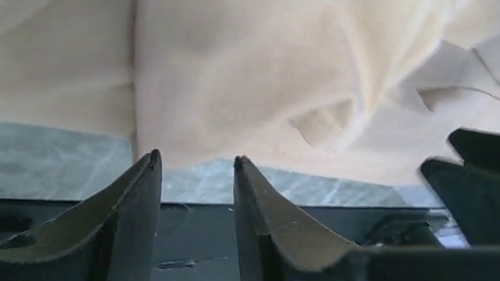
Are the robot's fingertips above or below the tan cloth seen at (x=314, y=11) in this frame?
below

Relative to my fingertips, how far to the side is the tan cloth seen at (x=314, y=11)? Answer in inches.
right 2.1 inches

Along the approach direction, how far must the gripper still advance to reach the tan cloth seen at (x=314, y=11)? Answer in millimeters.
87 millimeters

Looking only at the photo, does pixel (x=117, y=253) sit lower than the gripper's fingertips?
yes

